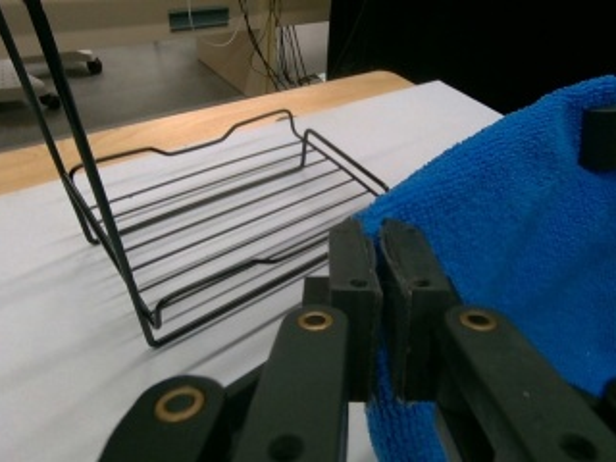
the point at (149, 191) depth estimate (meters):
0.364
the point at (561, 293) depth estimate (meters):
0.161
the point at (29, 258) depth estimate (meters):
0.297
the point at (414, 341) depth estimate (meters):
0.063
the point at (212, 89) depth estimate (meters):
1.834
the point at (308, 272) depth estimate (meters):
0.312
